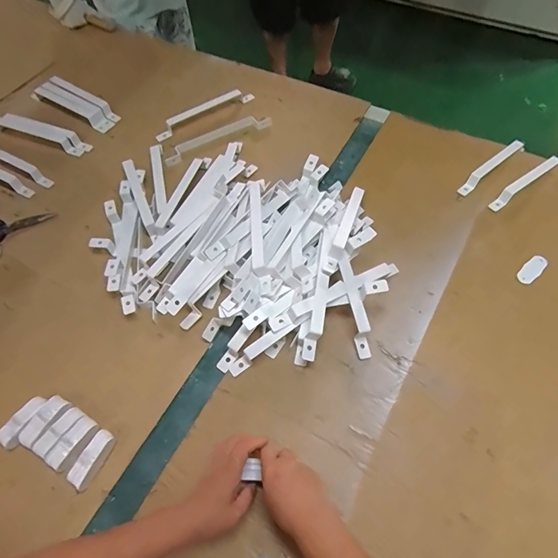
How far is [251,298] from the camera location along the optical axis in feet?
2.037

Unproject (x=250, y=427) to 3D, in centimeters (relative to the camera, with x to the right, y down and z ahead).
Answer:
(-4.4, 22.8, 60.2)

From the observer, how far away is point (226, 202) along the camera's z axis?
759mm

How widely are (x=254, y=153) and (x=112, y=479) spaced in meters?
0.727

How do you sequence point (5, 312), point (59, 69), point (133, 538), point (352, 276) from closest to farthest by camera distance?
point (133, 538) → point (352, 276) → point (5, 312) → point (59, 69)

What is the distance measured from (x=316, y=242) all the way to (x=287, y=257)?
0.078 meters

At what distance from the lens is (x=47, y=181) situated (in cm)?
88.0

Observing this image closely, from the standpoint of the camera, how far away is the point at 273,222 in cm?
72.8

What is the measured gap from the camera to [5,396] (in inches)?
25.48

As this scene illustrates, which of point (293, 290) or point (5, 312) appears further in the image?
point (5, 312)

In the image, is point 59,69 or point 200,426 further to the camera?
point 59,69

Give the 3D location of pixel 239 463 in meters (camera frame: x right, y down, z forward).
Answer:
(-0.051, 0.238, 0.504)

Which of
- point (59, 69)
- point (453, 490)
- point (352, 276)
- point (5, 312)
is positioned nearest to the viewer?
point (453, 490)

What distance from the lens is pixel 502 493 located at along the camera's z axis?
0.540 m

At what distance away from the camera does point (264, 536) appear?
0.516 m

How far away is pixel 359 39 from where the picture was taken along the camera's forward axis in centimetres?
214.7

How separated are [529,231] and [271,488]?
2.199 ft

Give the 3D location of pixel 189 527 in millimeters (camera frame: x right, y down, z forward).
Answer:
(-106, 294, 463)

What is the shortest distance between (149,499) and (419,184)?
0.765 meters

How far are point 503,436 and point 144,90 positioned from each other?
3.718 ft

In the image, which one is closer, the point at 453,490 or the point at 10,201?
the point at 453,490

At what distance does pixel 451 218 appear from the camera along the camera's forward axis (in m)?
0.791

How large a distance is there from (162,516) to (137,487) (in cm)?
11.6
